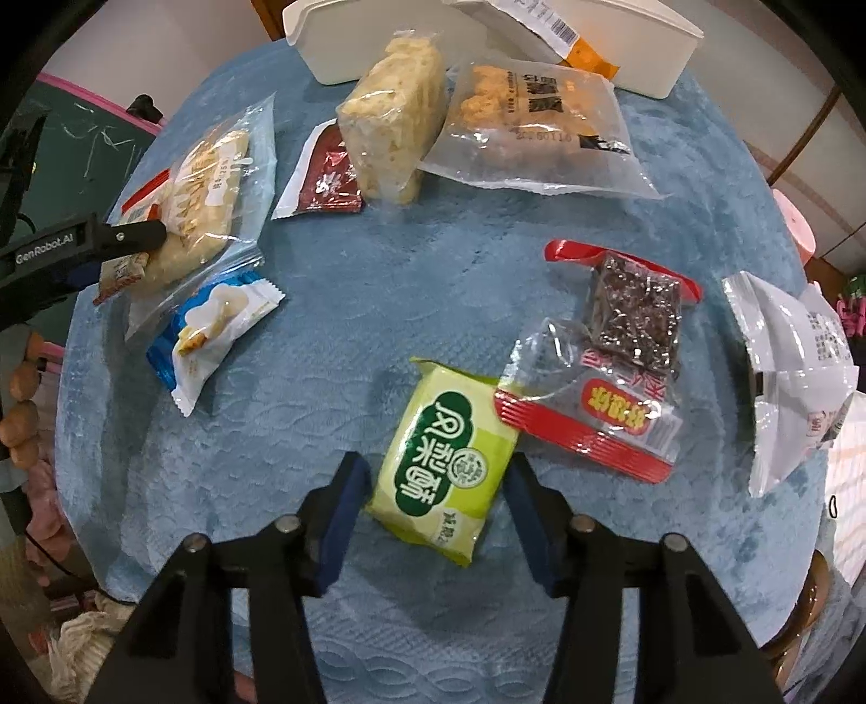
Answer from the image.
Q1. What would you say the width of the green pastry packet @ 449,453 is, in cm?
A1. 4.0

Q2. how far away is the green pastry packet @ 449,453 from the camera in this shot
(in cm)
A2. 10.9

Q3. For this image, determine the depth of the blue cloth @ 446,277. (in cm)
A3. 13.7

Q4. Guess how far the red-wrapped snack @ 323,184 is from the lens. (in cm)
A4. 14.9

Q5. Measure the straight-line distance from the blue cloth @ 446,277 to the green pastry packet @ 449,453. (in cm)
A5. 7.3

